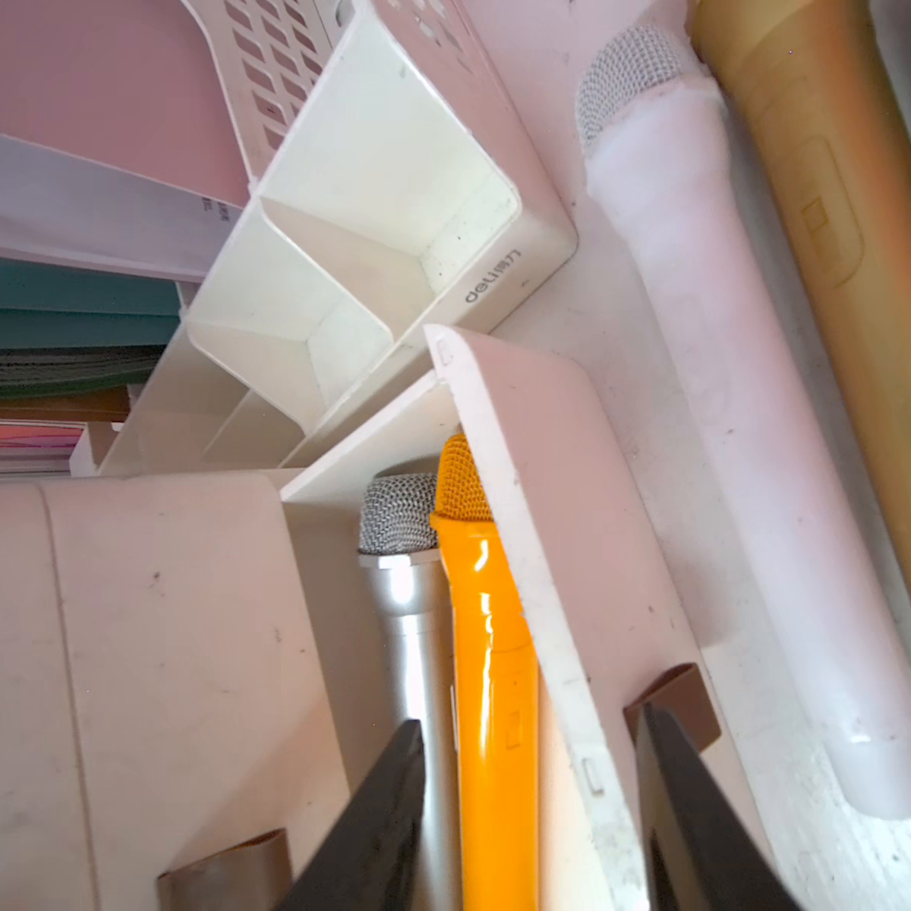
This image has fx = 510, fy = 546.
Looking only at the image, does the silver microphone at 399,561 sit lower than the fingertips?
no
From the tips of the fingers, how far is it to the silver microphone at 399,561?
13.7 cm
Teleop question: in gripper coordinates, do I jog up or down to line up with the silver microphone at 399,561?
down
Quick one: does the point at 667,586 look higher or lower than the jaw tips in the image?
higher
